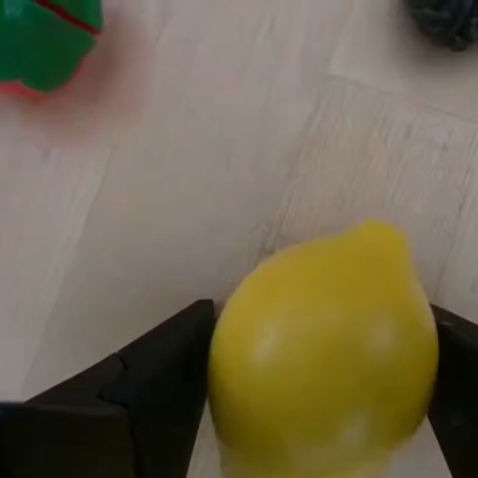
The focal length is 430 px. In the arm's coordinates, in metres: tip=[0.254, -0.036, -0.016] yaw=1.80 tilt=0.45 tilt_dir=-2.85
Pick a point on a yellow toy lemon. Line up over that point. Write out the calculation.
Yellow toy lemon: at (324, 347)
Going straight down, the gripper lands at: (301, 318)
Error right in the picture: about 0.002 m
Error up in the picture: about -0.001 m
Picture right, in the arm's axes = (cos(yaw), sin(yaw)) = (cos(1.80), sin(1.80)) = (-0.227, 0.974)
Picture up, in the arm's axes = (-sin(yaw), cos(yaw)) = (-0.974, -0.227)
Move = error right * picture right + error up * picture up = 0.002 * (-0.227, 0.974) + (-0.001) * (-0.974, -0.227) = (0.001, 0.002) m
New position = tip + move = (0.254, -0.036) + (0.001, 0.002) = (0.255, -0.034) m
Distance to move = sqrt(0.001^2 + 0.002^2) = 0.002 m
Lined up before the move (within 0.02 m)? 0.002 < 0.02, so yes
